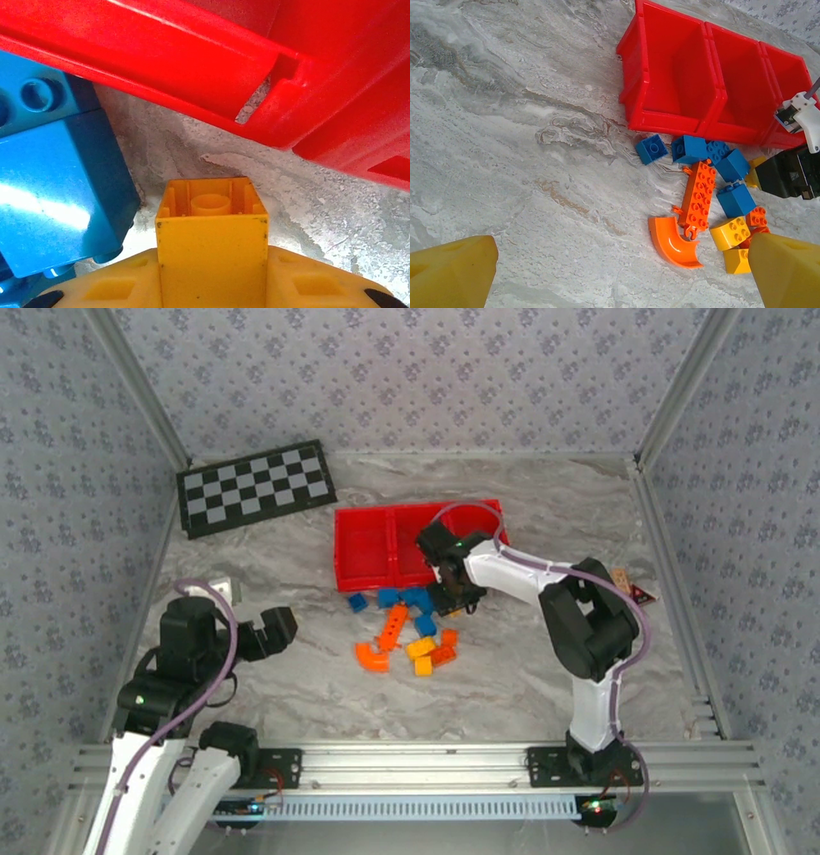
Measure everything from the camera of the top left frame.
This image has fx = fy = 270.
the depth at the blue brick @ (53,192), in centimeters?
approx. 7.1 cm
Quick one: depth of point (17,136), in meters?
approx. 0.068 m
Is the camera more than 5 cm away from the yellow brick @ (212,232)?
yes
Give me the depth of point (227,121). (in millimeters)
approx. 66 mm
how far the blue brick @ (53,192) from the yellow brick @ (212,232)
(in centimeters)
approx. 4.3 cm
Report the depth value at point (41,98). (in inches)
approx. 3.0 in
